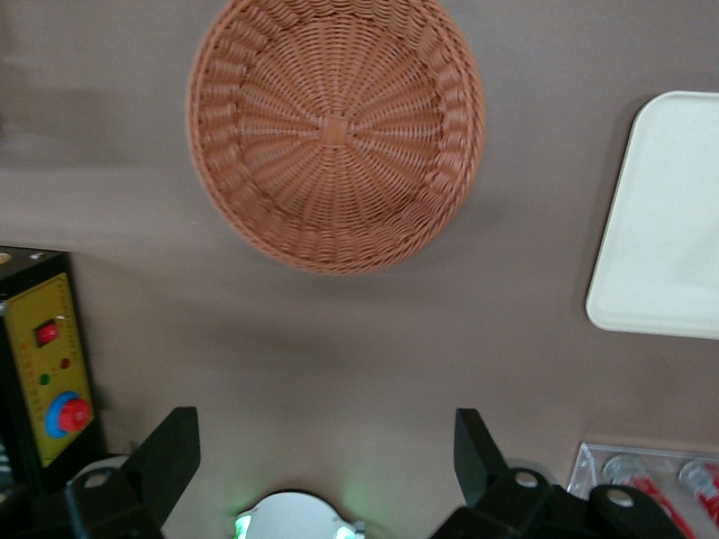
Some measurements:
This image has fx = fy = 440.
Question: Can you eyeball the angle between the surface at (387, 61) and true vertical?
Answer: Around 88°

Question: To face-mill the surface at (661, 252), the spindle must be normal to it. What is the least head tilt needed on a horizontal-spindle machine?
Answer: Around 90°

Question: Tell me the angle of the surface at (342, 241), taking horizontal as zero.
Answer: Around 48°

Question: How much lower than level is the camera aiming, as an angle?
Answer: Around 69°

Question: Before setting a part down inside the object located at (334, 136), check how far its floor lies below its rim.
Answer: Around 0.045 meters

